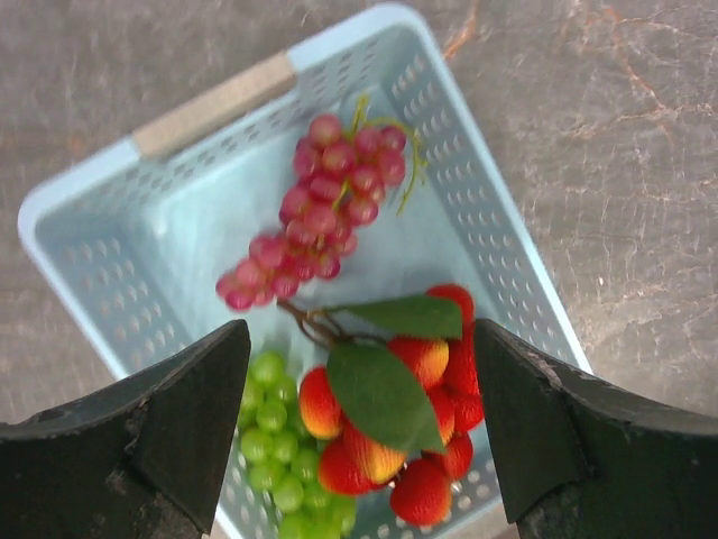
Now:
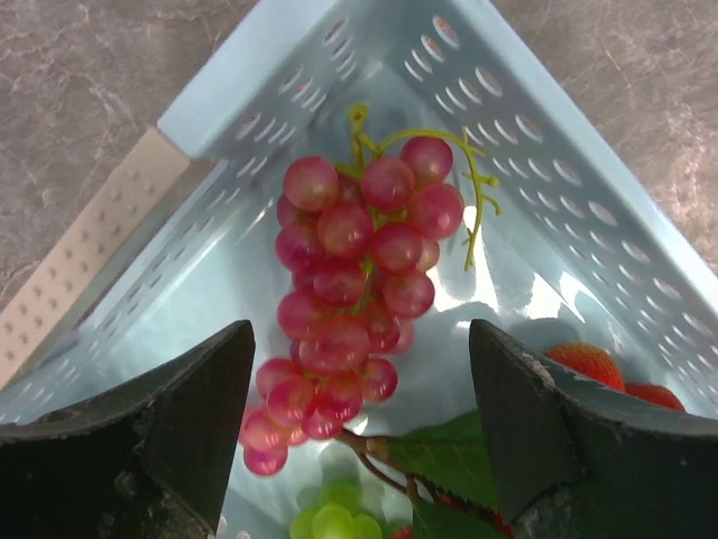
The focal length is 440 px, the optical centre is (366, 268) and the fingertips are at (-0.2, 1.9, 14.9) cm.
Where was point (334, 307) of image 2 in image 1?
[320, 202]
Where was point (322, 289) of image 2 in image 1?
[315, 189]
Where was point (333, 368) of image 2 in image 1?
[307, 241]
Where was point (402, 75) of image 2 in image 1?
[387, 95]
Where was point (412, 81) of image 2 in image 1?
[392, 100]
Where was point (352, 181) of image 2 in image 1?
[346, 140]
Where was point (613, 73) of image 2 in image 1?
[500, 134]
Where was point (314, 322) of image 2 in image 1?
[305, 208]
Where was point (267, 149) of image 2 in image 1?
[310, 102]
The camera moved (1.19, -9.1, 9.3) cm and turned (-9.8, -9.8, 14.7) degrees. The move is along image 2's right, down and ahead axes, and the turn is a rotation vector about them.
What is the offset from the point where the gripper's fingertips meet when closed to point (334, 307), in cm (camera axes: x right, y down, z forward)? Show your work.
In image 1: (320, 202)
Lens distortion: small
With the camera's turn undone = (320, 202) rotated by (9.8, 9.8, -14.7) degrees = (369, 128)
Shift in y = 128 − 307 = -179 px
Pixels from centre = 128 − 268 = -140 px
Depth = (focal length × move down − pixels from centre × move ahead) ÷ shift = (440 × (-9.1) − (-140) × 9.3) ÷ (-179) = (-4004 − (-1302)) ÷ (-179) = -2702 ÷ (-179) = 15.1 cm
Right of the camera = (x − centre x) × depth ÷ focal length = (334 − 366) × 15.1 ÷ 440 = -1.1 cm
Down from the camera = (y − centre y) × depth ÷ focal length = (307 − 268) × 15.1 ÷ 440 = 1.3 cm
Offset = (right, down, depth) − fingertips = (-1.1, 1.3, 15.1) − (-0.2, 1.9, 14.9) = (-0.9, -0.6, 0.2) cm
Between the fingers? maybe
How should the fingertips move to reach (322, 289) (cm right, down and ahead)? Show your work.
In image 1: (315, 189)
Lens distortion: small
With the camera's turn undone = (315, 189) rotated by (9.8, 9.8, -14.7) degrees = (360, 117)
Shift in y = 117 − 289 = -172 px
Pixels from centre = 117 − 268 = -151 px
Depth = (focal length × move down − pixels from centre × move ahead) ÷ shift = (440 × (-9.1) − (-151) × 9.3) ÷ (-172) = (-4004 − (-1404.3)) ÷ (-172) = -2599.7 ÷ (-172) = 15.1 cm
Right of the camera = (x − centre x) × depth ÷ focal length = (322 − 366) × 15.1 ÷ 440 = -1.5 cm
Down from the camera = (y − centre y) × depth ÷ focal length = (289 − 268) × 15.1 ÷ 440 = 0.7 cm
Offset = (right, down, depth) − fingertips = (-1.5, 0.7, 15.1) − (-0.2, 1.9, 14.9) = (-1.3, -1.2, 0.2) cm
Between the fingers? maybe
